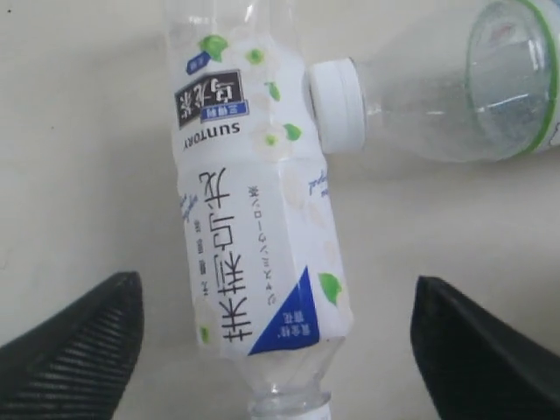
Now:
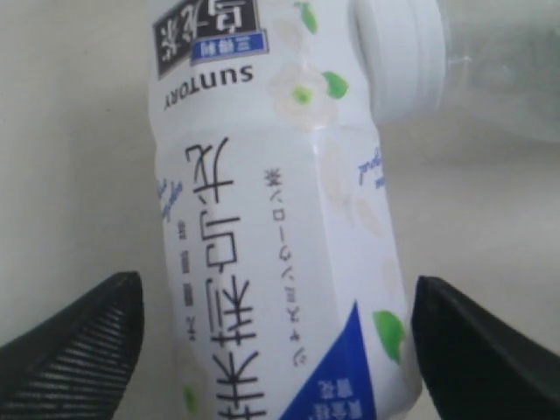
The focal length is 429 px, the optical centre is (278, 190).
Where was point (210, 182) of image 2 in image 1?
[215, 195]
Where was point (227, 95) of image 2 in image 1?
[224, 141]
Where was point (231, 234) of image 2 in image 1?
[229, 226]
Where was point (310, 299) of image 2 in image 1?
[277, 264]
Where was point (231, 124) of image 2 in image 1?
[226, 159]
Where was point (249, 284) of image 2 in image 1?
[240, 257]
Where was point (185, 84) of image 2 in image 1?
[197, 134]
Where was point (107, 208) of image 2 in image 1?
[138, 218]
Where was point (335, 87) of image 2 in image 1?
[292, 133]
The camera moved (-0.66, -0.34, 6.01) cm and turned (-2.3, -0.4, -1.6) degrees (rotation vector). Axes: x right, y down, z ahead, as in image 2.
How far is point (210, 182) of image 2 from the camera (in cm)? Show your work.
In image 1: (215, 195)
Lens distortion: small
Corrected for the turn = (215, 195) rotated by (2.3, 0.4, 1.6) degrees = (218, 176)
Parallax in x = 218 - 210 = 8 px, too small to triangulate
Depth ~ 9.9 cm
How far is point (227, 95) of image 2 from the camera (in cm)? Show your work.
In image 1: (224, 141)
Lens distortion: small
Corrected for the turn = (224, 141) rotated by (2.3, 0.4, 1.6) degrees = (228, 122)
Parallax in y = 122 - 95 = 27 px
Pixels from centre = 122 - 190 = -68 px
Depth = (focal length * move down - pixels from centre * move ahead) / parallax = (429 * (-0.34) - (-68) * 6.01) / 27 = (-145.86 - (-408.68)) / 27 = 262.82 / 27 = 9.7 cm
